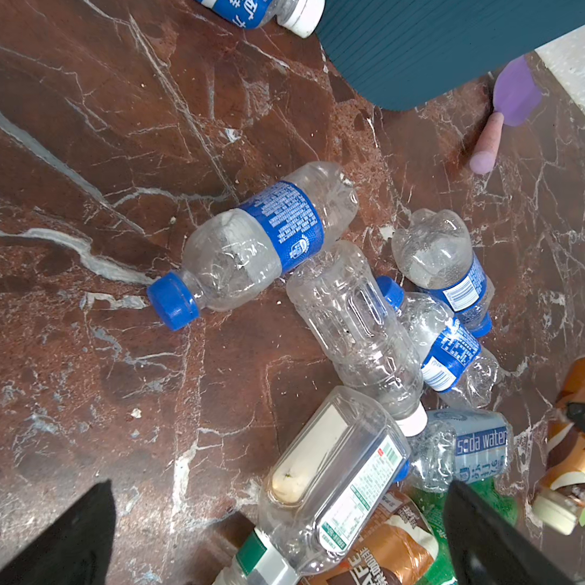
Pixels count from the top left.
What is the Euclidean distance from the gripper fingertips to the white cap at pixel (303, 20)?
It measures 296 millimetres.
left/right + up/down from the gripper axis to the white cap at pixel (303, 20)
Move the gripper 23 millimetres right and 139 millimetres up.
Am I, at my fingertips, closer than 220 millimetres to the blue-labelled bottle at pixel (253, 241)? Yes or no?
yes
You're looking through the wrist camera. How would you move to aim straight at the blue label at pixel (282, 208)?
Just 5 millimetres right and 32 millimetres up.
